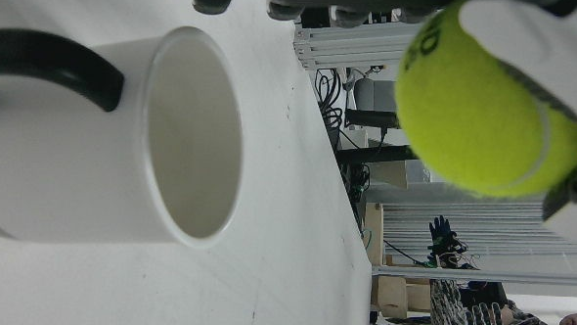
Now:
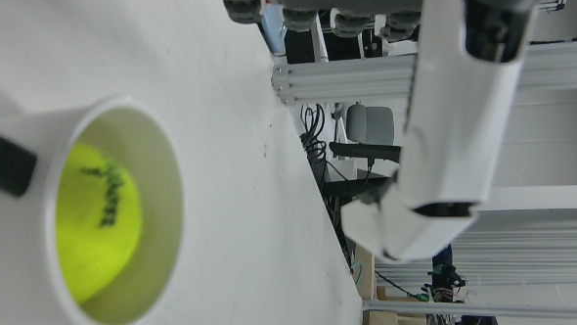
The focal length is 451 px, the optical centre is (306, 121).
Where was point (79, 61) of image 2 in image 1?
out of view
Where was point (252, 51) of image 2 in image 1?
out of view
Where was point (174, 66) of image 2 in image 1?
out of view
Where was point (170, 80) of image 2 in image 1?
out of view
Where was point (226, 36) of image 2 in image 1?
out of view
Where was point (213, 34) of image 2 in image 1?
out of view
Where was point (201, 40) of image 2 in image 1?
out of view
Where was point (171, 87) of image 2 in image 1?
out of view
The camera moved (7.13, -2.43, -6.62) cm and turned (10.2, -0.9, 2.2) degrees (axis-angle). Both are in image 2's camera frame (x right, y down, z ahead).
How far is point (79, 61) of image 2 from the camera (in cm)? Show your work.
In image 1: out of view, so can't triangulate
Depth by eye: about 30.2 cm
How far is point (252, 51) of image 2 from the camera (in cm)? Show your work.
In image 1: out of view, so can't triangulate
Depth by eye: about 66.1 cm
